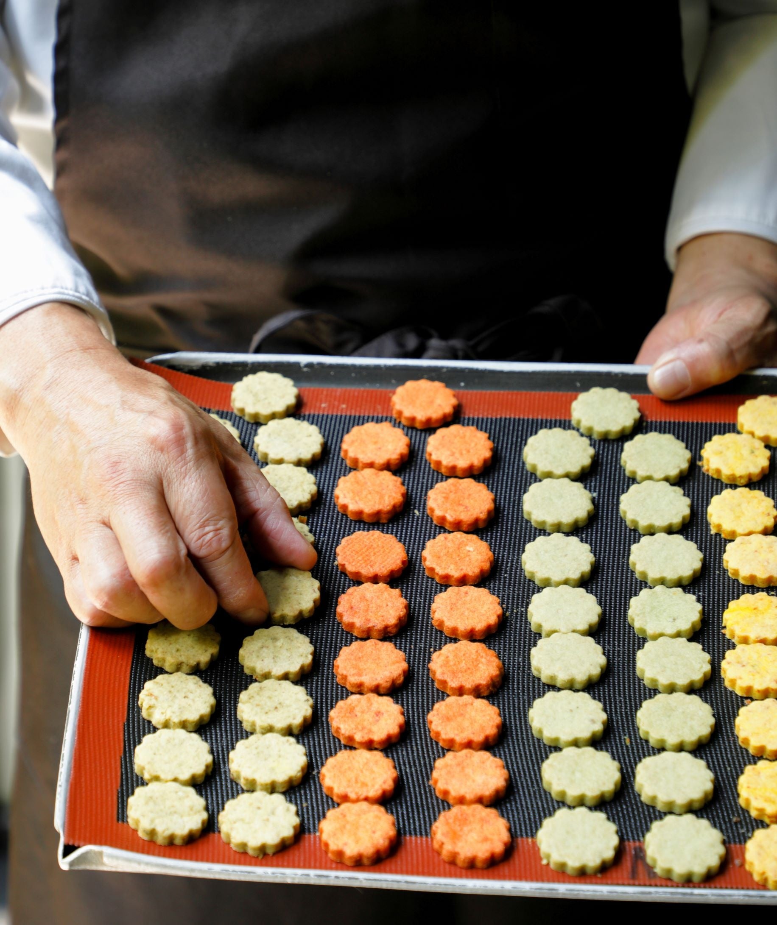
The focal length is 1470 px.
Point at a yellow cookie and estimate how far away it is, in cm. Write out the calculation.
Position in the image: (734, 458)
Edges: (701, 454), (768, 463)
Size in the image = sqrt((768 - 701)^2 + (463 - 454)^2) = 68 px
Actual size: about 4.0 cm
Depth = focal length * actual size / size in the image = 1470 * 4.0 / 68 = 86.5 cm
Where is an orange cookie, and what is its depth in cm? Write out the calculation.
Position in the image: (358, 834)
Edges: (318, 834), (396, 834)
Size in the image = 396 - 318 = 78 px
Actual size: about 3.8 cm
Depth = focal length * actual size / size in the image = 1470 * 3.8 / 78 = 71.6 cm
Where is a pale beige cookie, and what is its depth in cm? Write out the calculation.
Position in the image: (577, 841)
Edges: (537, 840), (619, 842)
Size in the image = sqrt((619 - 537)^2 + (842 - 840)^2) = 82 px
Actual size: about 4.0 cm
Depth = focal length * actual size / size in the image = 1470 * 4.0 / 82 = 71.7 cm
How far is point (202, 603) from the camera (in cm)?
76.1
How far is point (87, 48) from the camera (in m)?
0.911
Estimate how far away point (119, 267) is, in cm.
98.9
